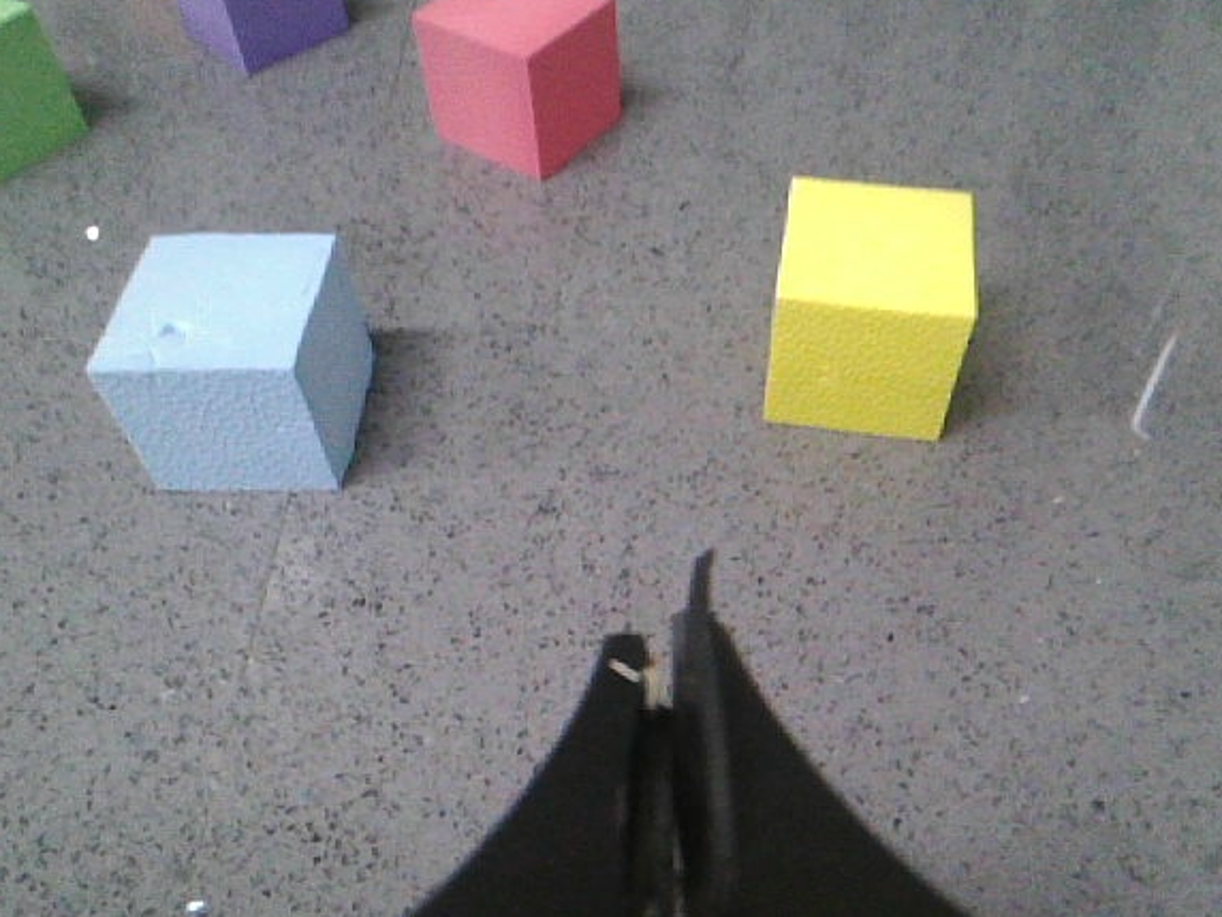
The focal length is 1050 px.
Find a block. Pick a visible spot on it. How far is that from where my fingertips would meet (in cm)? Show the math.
Where the fingertips would meet: pixel (676, 710), depth ≈ 11.7 cm
Block: pixel (231, 362), depth ≈ 30.5 cm
Ahead = object depth - fingertip depth = 30.5 - 11.7 = 18.8 cm
Right of the fingertips ≈ -12.4 cm
Down from the fingertips ≈ -4.9 cm
Total distance = sqrt(ahead^2 + right^2 + down^2) = sqrt(18.8^2 + (-12.4)^2 + (-4.9)^2) = 23.0 cm
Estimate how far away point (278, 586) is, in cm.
32.3
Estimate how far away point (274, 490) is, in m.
0.35
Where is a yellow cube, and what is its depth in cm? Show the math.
Pixel: (876, 296)
Edges: (862, 430), (888, 186)
Apparent span = sqrt((888 - 862)^2 + (430 - 186)^2) = 245 px
Actual span ≈ 8.1 cm
Distance from the camera = focal length * actual span / apparent span = 1050 * 8.1 / 245 = 34.7 cm
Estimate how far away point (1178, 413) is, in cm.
36.2
